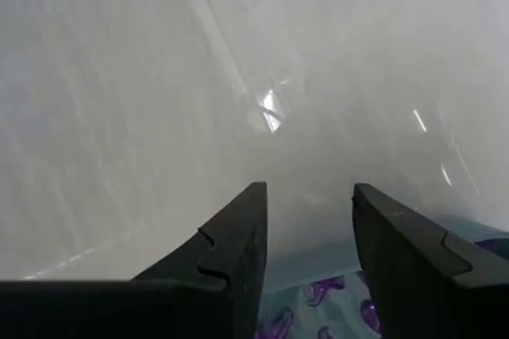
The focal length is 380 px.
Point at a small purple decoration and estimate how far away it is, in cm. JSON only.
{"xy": [320, 287], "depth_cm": 20.3}
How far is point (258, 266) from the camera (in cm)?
8.6
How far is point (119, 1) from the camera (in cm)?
21.1
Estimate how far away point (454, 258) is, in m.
0.07
